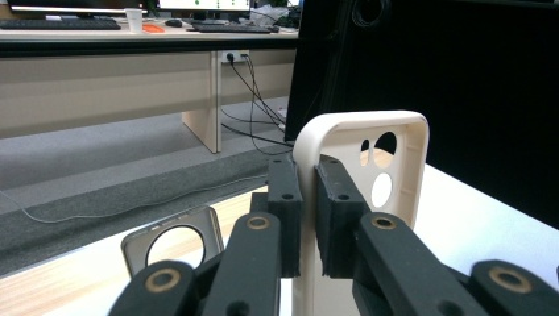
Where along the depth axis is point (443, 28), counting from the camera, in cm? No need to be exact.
It's about 106 centimeters away.

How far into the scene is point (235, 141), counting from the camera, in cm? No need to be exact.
Maybe 205 centimeters.

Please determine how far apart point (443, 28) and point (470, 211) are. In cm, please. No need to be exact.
Close to 82 centimeters.

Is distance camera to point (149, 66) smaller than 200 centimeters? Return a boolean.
true

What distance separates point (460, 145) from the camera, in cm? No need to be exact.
The camera is 110 centimeters from point (460, 145).

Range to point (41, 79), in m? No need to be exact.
It's roughly 1.21 meters from the lens.

